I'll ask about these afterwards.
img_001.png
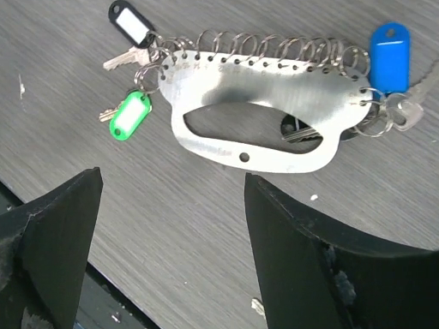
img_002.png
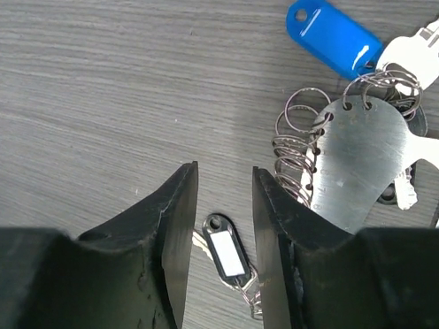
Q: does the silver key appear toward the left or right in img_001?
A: left
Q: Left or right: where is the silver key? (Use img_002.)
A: right
